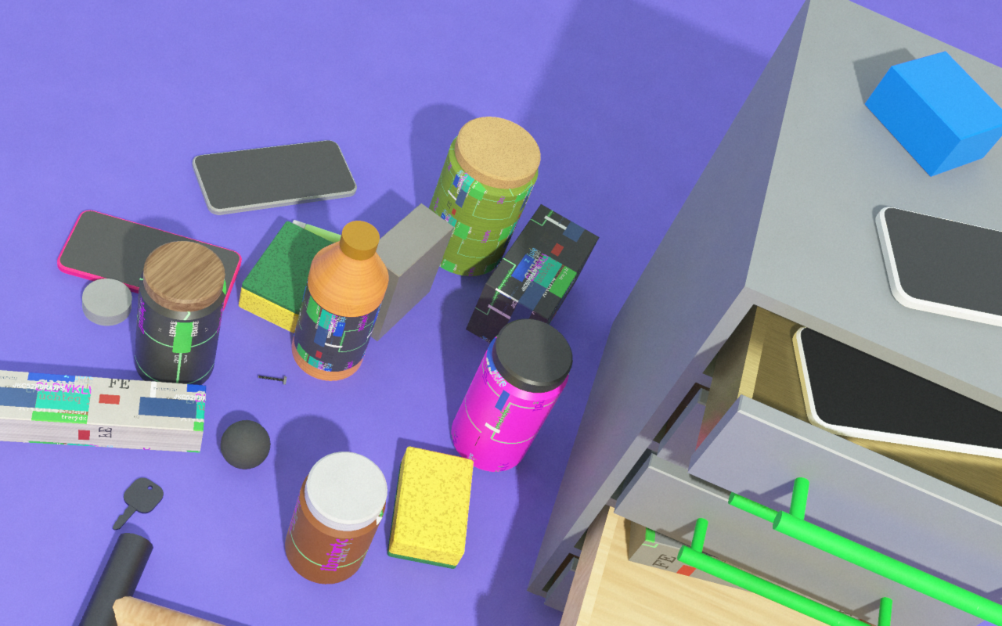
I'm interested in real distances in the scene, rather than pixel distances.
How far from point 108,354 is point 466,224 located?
1.092ft

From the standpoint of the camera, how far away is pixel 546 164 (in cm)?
128.4

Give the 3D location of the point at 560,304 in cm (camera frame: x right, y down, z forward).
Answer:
(5.8, -0.8, 115.3)

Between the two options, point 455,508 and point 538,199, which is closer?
point 455,508

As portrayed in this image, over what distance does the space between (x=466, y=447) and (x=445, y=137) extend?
39.0cm

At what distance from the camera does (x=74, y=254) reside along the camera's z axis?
1.043 metres

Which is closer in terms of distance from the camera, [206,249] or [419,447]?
[206,249]

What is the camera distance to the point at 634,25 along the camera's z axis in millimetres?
1472

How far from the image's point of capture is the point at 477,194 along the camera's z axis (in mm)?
1065

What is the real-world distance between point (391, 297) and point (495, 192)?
133 mm

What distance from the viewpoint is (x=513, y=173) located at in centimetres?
105.7

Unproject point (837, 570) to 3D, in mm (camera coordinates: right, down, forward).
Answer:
(228, 175, 811)

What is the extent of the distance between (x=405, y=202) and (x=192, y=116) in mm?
227

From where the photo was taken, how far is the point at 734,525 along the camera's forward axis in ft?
2.650

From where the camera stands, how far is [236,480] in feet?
3.178

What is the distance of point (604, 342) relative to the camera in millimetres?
1161
